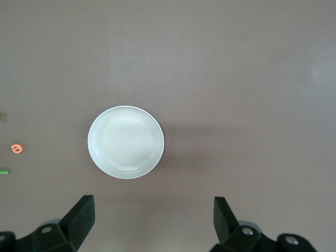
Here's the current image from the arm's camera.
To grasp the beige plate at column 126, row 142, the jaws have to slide left.
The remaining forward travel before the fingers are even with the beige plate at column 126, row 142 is 39 cm.
